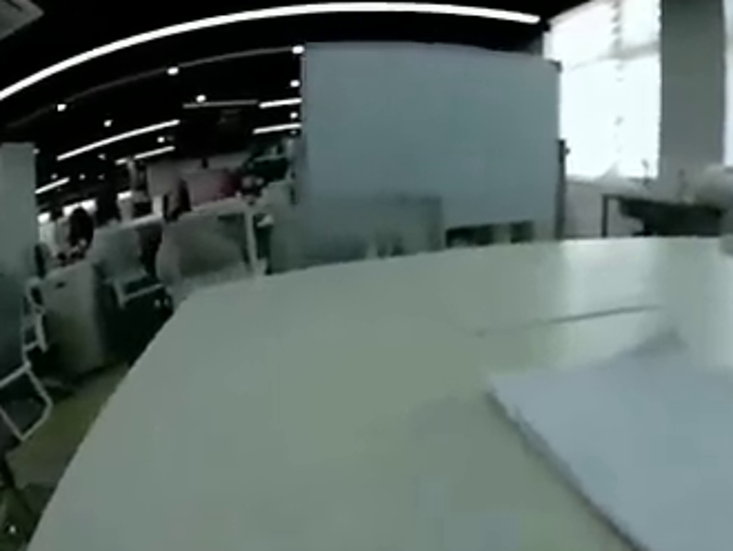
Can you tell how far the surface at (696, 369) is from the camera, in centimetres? 36.2 centimetres
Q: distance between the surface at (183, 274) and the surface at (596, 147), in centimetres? 338.2 centimetres
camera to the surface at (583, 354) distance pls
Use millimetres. 438 millimetres
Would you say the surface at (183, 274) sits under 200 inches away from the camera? yes
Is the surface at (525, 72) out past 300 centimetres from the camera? no
